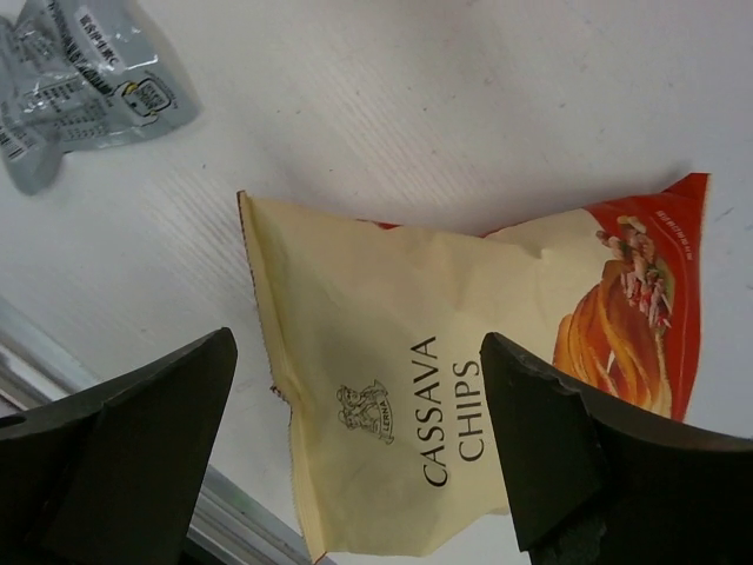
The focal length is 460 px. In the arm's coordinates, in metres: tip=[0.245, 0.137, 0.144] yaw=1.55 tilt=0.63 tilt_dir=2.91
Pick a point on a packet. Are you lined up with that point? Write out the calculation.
Packet: pixel (378, 314)
Spot straight below the gripper: (345, 302)
Error right in the image ≈ 0.012 m
Error up in the image ≈ -0.005 m
Image right, in the arm's axes = (cos(yaw), sin(yaw)) = (cos(1.55), sin(1.55)) = (0.021, 1.000)
Image up, in the arm's axes = (-sin(yaw), cos(yaw)) = (-1.000, 0.021)
Move = error right · image right + error up · image up = 0.012 · (0.021, 1.000) + (-0.005) · (-1.000, 0.021) = (0.005, 0.012) m
Goal = tip + move = (0.245, 0.137) + (0.005, 0.012) = (0.250, 0.149) m
Distance to move = √(0.005² + 0.012²) = 0.013 m
Lined up (within 0.02 m)? 0.013 < 0.02, so yes
